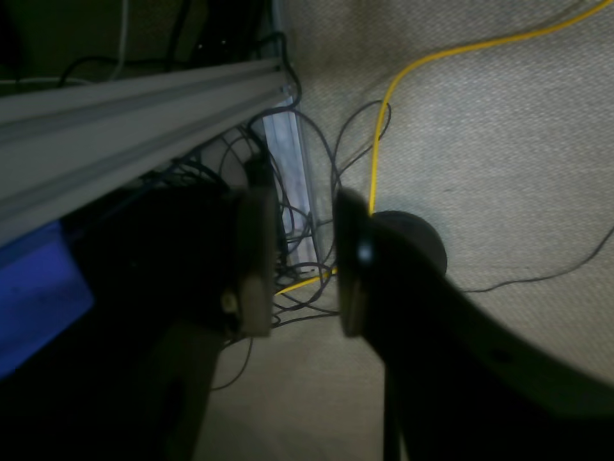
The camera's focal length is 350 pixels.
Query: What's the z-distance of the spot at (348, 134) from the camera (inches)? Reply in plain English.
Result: Close to 24.6 in.
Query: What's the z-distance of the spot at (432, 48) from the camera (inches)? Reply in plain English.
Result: Close to 21.2 in.
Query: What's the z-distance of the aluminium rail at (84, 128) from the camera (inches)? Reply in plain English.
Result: Close to 7.8 in.
